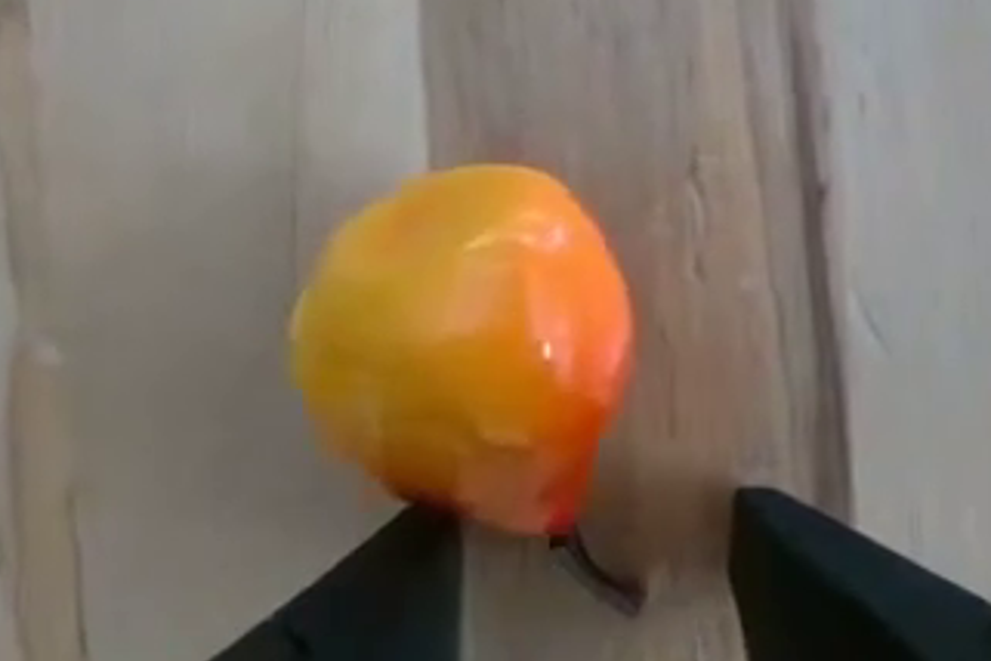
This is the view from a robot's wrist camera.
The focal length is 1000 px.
measured fingertip distance to the orange fruit at 461,310 = 4.1 cm
